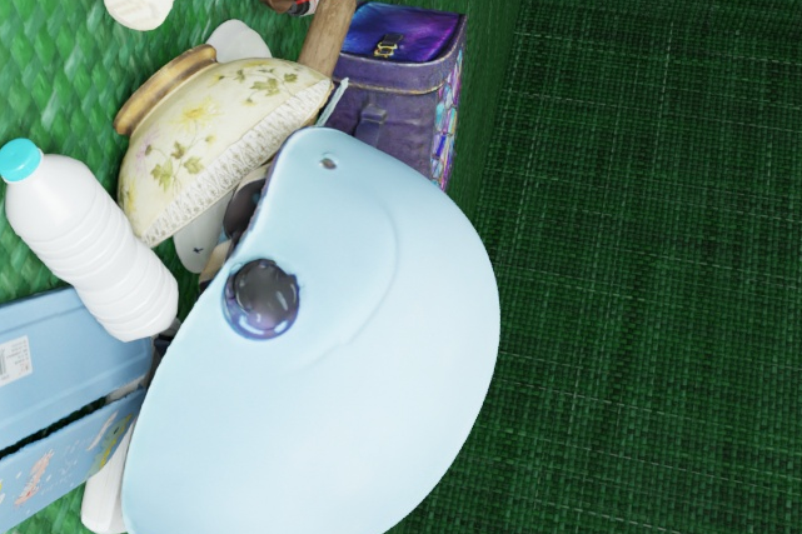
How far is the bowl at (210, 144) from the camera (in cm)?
63.2
